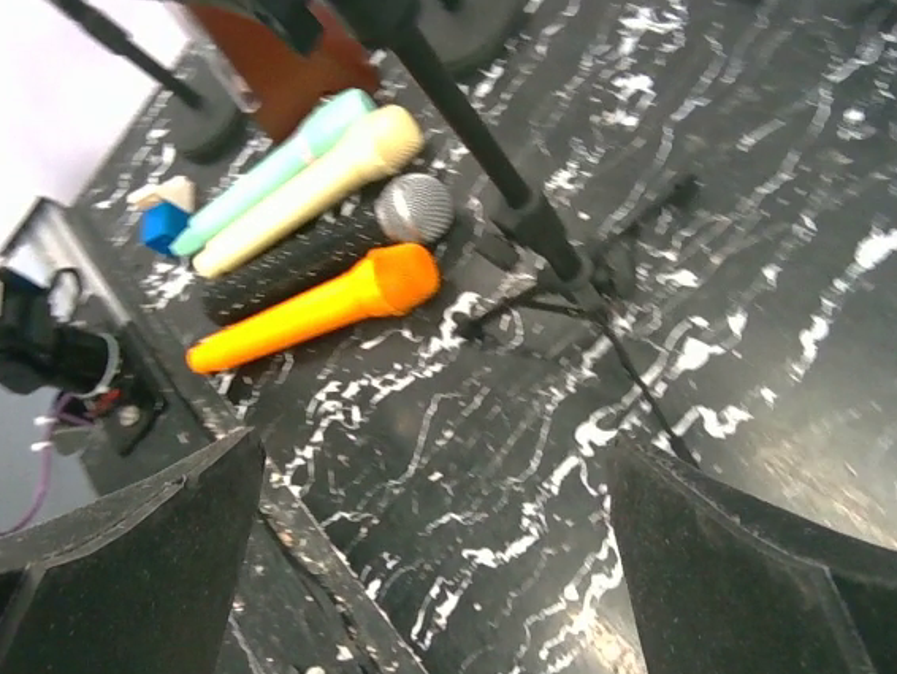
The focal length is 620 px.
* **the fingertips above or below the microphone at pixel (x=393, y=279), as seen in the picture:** Below
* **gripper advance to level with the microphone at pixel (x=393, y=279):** 239 millimeters
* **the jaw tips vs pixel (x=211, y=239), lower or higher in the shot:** Lower
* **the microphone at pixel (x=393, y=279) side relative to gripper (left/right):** Left
